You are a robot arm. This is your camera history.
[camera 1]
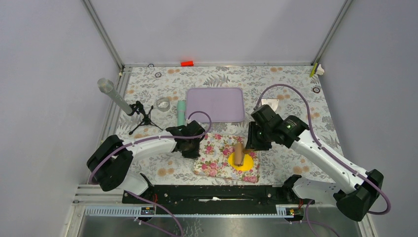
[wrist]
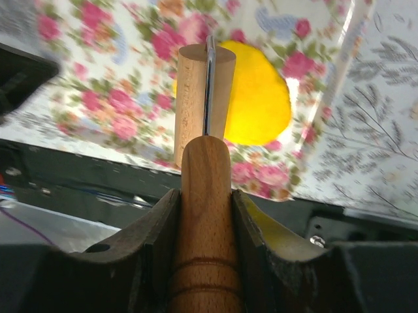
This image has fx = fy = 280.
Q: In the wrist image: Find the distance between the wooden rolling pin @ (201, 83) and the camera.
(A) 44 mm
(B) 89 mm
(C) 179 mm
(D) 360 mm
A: C
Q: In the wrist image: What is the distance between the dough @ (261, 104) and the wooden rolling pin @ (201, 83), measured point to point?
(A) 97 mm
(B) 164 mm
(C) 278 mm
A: A
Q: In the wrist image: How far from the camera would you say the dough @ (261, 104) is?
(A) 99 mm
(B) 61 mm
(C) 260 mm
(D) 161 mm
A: C
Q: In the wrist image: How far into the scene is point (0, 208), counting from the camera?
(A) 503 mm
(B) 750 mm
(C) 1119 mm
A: A
